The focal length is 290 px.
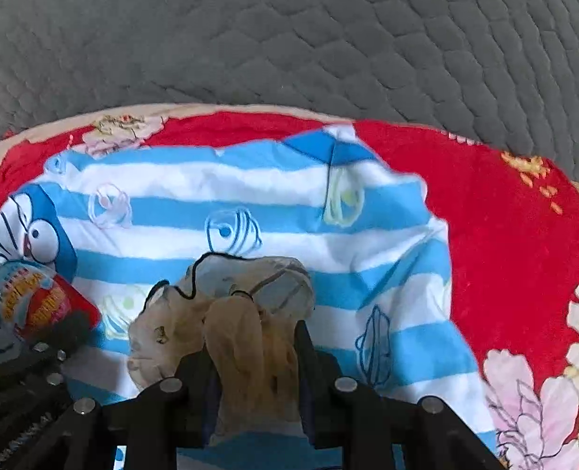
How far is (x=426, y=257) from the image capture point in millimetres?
118

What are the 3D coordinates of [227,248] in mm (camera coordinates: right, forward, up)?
(-38, 176, -8)

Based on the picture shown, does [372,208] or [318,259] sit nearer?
[372,208]

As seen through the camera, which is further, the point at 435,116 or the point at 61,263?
the point at 435,116

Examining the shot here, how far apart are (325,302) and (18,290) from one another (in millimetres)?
171

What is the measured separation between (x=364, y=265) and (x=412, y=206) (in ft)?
0.139

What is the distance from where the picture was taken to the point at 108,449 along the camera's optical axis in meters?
0.052

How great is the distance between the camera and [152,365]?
0.107m

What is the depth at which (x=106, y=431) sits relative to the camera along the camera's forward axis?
0.179 feet

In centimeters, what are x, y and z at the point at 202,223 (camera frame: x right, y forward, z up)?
(-5.3, 17.3, 0.7)

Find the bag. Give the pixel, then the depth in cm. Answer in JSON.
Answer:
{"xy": [243, 331], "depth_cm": 10.1}

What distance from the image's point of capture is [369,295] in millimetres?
147

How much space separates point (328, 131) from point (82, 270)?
0.622 feet

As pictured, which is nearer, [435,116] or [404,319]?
[404,319]

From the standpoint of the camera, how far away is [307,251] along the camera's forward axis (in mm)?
170

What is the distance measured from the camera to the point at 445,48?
0.911ft

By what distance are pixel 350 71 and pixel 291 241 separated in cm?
27.0

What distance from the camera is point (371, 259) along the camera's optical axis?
0.474ft
